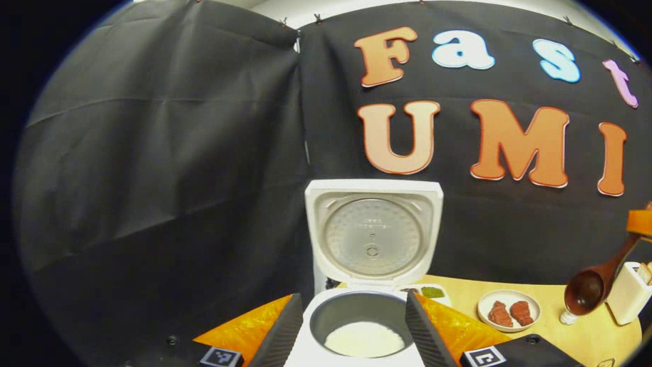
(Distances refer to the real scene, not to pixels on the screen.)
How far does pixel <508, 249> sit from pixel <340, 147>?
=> 84.2cm
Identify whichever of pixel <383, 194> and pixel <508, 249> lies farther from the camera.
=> pixel <508, 249>
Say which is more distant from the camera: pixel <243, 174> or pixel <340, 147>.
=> pixel <340, 147>
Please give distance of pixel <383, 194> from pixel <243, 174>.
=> 59.7cm
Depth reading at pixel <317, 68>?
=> 104.9cm
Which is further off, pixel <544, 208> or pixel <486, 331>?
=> pixel <544, 208>
